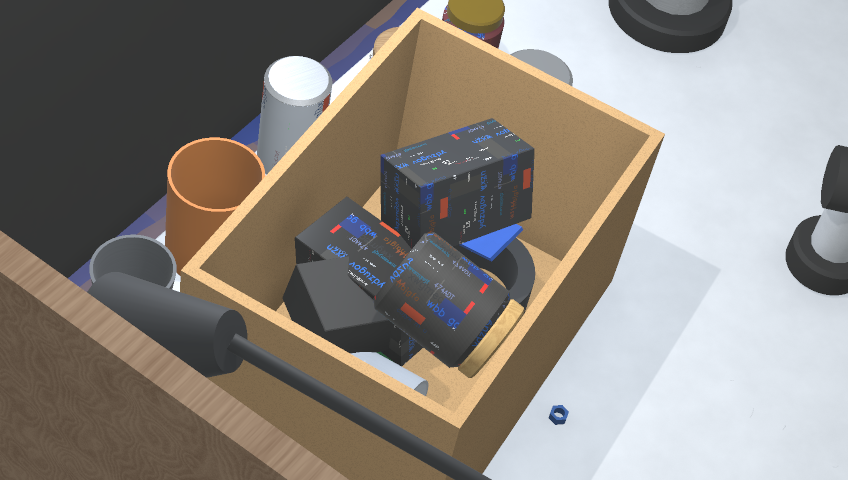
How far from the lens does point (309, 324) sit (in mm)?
1510

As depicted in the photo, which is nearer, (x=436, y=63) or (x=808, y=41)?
(x=436, y=63)

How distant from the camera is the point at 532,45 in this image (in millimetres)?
1954

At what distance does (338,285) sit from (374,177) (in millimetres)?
264

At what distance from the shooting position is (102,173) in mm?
2337

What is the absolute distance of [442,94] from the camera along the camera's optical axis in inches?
66.69

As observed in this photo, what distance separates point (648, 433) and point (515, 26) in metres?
0.53

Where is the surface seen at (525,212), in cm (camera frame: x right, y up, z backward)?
(9.1, 2.5, -158.6)

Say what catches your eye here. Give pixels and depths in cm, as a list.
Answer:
- nut (561, 411): 165.1 cm
- box (458, 184): 152.2 cm

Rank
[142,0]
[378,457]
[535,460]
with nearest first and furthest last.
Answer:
1. [378,457]
2. [535,460]
3. [142,0]

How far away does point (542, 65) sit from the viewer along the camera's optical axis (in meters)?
1.78

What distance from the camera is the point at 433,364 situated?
1666mm

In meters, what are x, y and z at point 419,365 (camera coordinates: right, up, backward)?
(-0.004, -0.118, -1.663)

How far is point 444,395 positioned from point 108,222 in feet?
3.02

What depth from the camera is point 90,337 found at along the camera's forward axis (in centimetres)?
91.9

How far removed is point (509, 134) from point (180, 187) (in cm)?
33.0

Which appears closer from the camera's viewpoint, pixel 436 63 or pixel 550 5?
pixel 436 63

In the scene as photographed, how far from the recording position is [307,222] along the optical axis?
1632 millimetres
